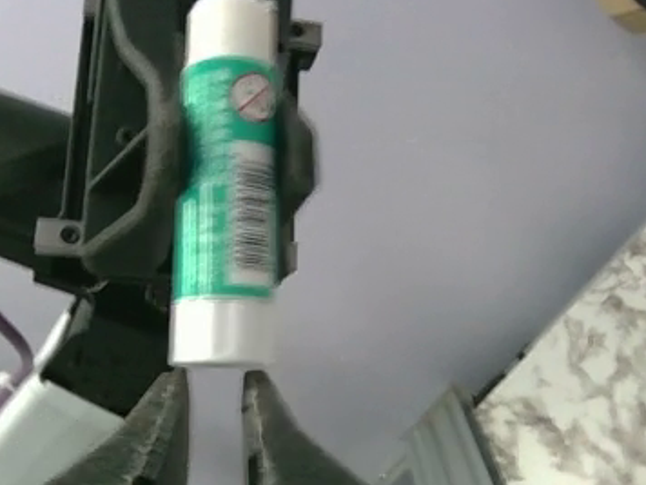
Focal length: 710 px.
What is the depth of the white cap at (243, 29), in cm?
14.4
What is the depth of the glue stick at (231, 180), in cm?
13.4
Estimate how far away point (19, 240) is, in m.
0.309
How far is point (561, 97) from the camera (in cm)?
63.6
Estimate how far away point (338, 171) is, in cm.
67.4
